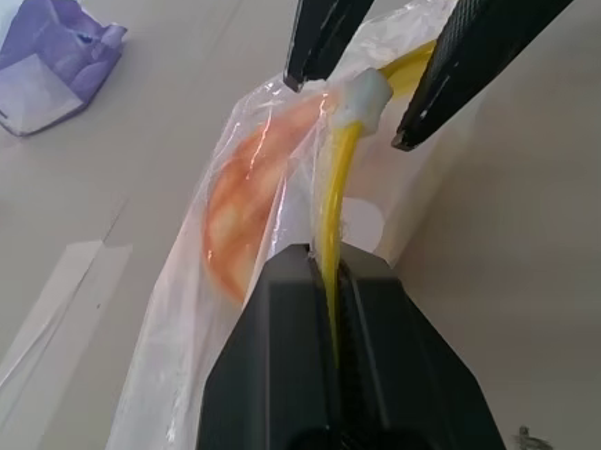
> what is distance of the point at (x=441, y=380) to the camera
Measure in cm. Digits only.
6.6
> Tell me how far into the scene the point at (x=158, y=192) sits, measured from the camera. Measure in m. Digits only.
0.301
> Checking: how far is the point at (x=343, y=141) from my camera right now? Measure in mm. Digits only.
97
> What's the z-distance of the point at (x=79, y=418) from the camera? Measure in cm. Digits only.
21.2
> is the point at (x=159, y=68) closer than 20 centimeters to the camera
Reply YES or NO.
NO
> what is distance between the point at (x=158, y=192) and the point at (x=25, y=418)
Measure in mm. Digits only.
131
